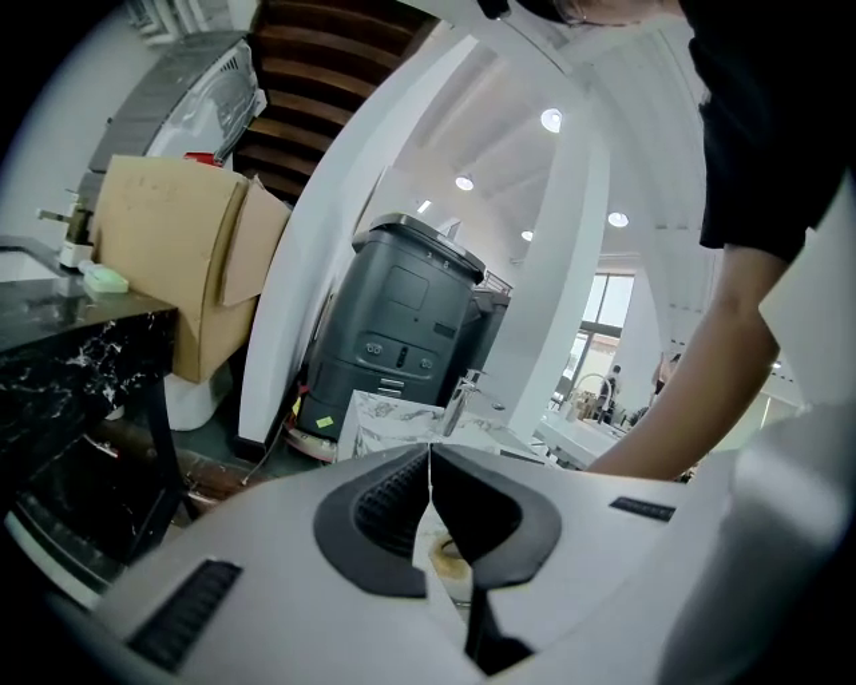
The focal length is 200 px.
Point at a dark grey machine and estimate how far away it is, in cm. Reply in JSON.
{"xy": [403, 328], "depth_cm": 75.0}
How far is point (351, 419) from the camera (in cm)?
37.5
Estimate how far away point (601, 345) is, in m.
4.70
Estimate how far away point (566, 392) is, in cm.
251.7
